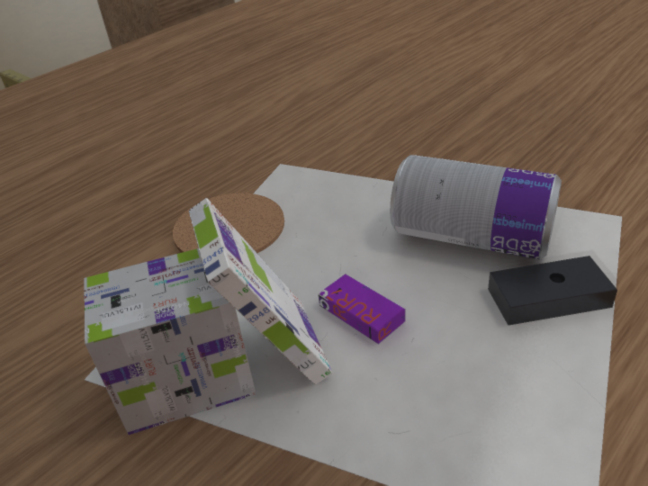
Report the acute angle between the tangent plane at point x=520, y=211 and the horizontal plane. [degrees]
54°
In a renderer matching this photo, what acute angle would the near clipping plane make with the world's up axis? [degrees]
38°
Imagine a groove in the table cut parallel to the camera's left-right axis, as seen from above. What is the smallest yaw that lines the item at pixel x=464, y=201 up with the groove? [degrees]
24°
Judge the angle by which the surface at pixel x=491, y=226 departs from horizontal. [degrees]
79°
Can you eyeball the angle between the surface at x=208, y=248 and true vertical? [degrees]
65°
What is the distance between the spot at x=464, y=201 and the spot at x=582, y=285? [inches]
4.0 inches
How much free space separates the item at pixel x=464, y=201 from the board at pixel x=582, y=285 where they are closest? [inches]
0.3 inches
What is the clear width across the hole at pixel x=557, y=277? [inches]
0.4 inches
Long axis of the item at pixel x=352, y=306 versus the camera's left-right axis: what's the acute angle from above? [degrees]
46°
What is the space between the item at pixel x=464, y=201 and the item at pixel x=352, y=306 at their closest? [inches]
2.4 inches
